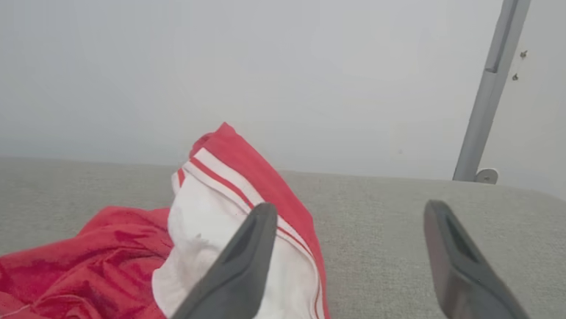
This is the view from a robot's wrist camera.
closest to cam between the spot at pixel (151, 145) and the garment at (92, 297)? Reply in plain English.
Weighing the spot at pixel (151, 145) against the garment at (92, 297) for camera distance, the nearer is the garment at (92, 297).

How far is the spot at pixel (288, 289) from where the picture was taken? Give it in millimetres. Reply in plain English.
The camera is separated from the spot at pixel (288, 289) by 221 millimetres.

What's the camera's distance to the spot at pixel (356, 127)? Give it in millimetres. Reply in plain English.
The z-distance from the camera to the spot at pixel (356, 127) is 585 millimetres.

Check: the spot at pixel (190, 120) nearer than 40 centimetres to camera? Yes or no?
No

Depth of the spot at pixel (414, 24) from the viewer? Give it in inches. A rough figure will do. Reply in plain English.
The depth of the spot at pixel (414, 24) is 19 inches.

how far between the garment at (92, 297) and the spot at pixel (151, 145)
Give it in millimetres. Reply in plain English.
From the garment at (92, 297) to the spot at pixel (151, 145) it is 410 millimetres.

